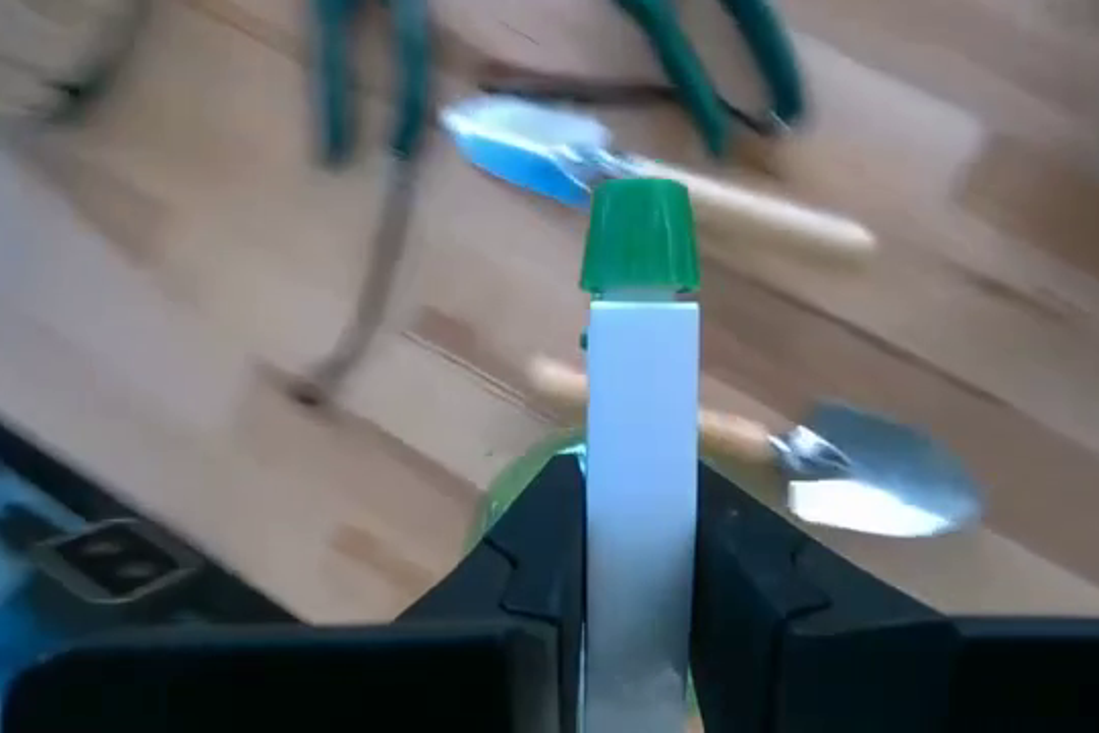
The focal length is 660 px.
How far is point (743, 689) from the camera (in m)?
0.07
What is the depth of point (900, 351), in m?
0.25
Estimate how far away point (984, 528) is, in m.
0.25
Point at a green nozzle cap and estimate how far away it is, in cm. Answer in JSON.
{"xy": [640, 235], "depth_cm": 8.9}
